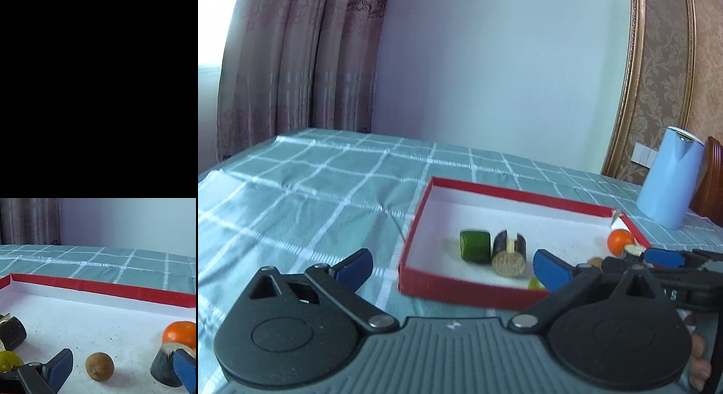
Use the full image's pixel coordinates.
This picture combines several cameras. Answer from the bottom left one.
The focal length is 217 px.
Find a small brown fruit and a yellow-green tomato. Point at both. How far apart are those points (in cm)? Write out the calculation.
Small brown fruit: pixel (99, 366), depth ≈ 18.0 cm
Yellow-green tomato: pixel (6, 360), depth ≈ 16.1 cm
Gap in the image plane ≈ 8.0 cm
Depth gap = 18.0 − 16.1 = 1.9 cm
Straight-line distance = √(gap in the image plane² + depth gap²) = √(8.0² + 1.9²) = 8.2 cm
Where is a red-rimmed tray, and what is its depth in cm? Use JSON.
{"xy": [97, 286], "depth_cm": 30.3}
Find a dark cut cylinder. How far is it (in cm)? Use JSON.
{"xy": [163, 368], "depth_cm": 17.6}
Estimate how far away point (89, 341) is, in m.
0.24
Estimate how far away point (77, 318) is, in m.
0.28
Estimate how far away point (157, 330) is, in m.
0.26
